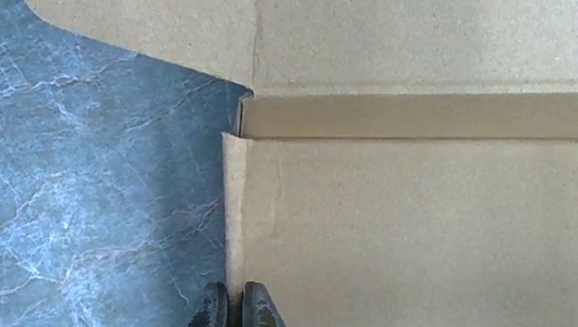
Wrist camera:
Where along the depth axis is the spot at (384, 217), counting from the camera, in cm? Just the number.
19
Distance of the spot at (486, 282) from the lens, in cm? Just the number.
19
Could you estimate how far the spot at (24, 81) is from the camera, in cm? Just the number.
17
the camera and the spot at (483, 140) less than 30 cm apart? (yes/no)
yes
